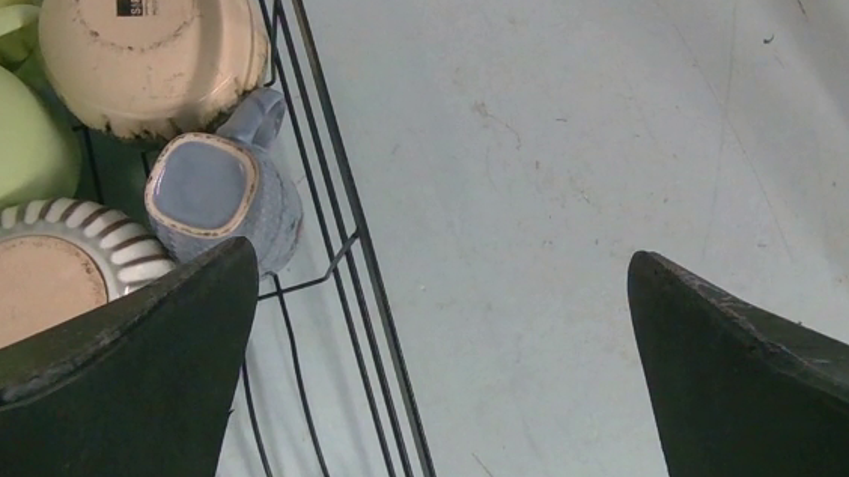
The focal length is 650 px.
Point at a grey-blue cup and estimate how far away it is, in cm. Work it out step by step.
Pixel: (219, 191)
Endpoints: (145, 200), (284, 179)
Size in the image = sqrt((284 - 145)**2 + (200 - 179)**2) = 141 px
True size ~ 6.0 cm
Depth = focal length * true size / size in the image = 650 * 6.0 / 141 = 27.7 cm
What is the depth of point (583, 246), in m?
0.42
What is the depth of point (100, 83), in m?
0.28
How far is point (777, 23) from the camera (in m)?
0.49
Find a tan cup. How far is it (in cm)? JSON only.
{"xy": [152, 29], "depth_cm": 27.6}
